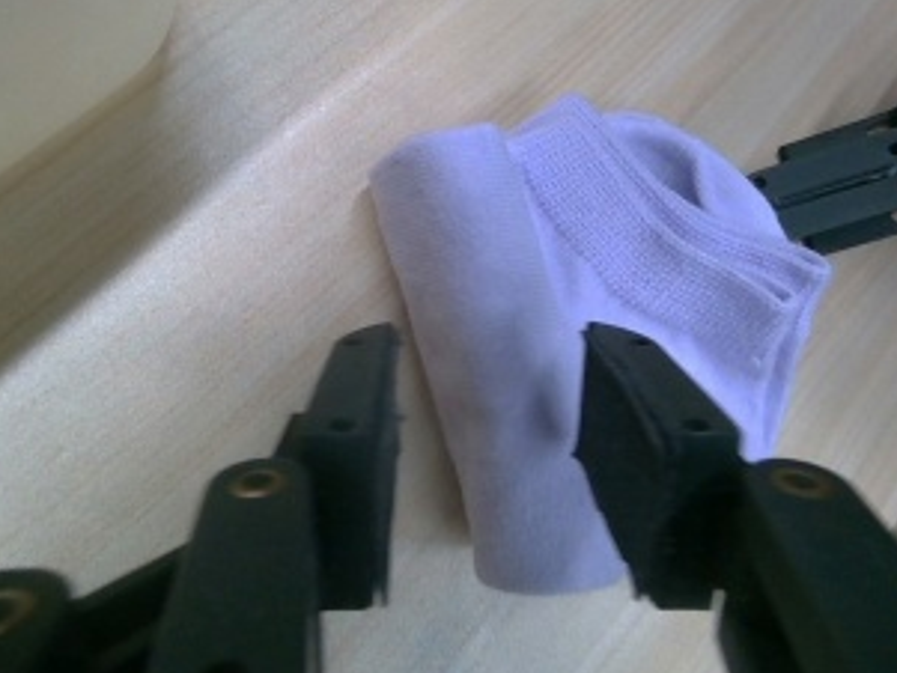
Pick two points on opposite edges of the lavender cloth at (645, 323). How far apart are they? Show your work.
Physical size ~ 8.5 cm
Edges: (431, 383), (827, 272)
Size in the image = sqrt((827 - 431)**2 + (383 - 272)**2) = 411 px
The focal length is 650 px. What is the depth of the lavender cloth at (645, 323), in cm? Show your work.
Depth = focal length * physical size / size in the image = 650 * 8.5 / 411 = 13.4 cm
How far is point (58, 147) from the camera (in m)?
0.11
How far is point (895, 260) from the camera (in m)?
0.20
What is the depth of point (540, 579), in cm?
10.1
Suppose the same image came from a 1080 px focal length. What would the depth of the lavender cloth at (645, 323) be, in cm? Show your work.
Depth = focal length * physical size / size in the image = 1080 * 8.5 / 411 = 22.3 cm
